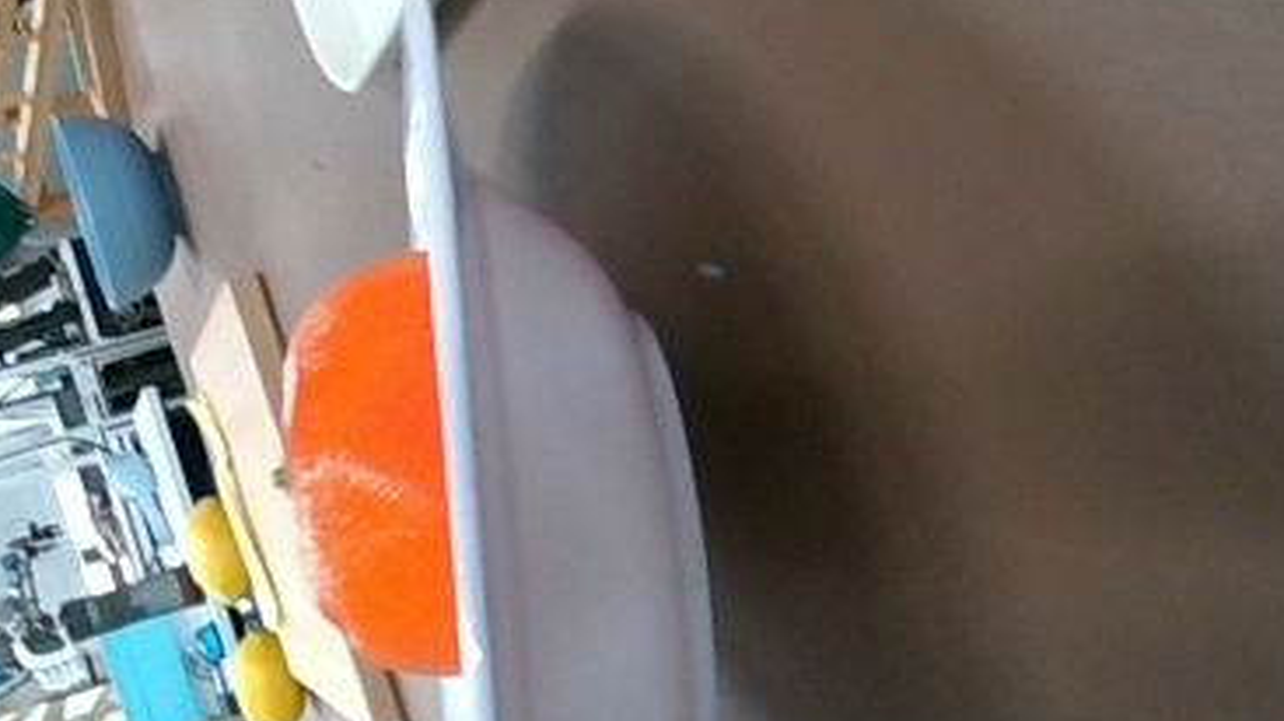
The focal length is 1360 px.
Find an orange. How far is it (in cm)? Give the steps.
Location: (369, 498)
Opposite edges: (349, 275), (381, 662)
Size in pixels = √((381 - 349)² + (662 - 275)²) = 388 px
Real size ≈ 6.2 cm
Depth = focal length · real size / size in pixels = 1360 · 6.2 / 388 = 21.7 cm
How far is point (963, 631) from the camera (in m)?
0.195
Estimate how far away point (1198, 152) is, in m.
0.132
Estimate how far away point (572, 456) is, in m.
0.170
